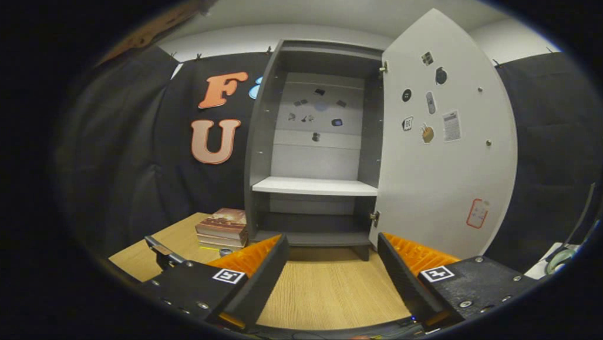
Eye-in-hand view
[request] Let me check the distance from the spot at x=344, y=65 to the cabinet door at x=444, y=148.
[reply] about 586 mm
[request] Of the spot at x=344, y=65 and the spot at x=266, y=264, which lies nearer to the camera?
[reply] the spot at x=266, y=264
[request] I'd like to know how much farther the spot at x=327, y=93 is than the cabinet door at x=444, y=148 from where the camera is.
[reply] about 534 mm
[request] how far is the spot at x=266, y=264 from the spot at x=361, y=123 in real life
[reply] about 783 mm
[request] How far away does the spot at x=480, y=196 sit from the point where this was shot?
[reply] about 146 mm
